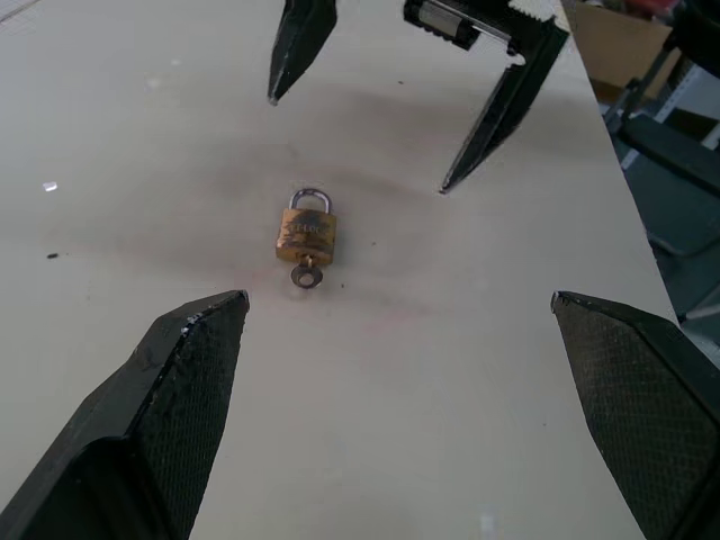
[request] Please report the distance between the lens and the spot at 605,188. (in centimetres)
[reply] 25.8 cm
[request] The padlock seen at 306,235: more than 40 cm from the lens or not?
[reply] no
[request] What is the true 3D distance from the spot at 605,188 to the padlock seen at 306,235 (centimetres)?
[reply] 18.5 cm
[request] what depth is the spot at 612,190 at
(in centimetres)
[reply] 25.9 cm
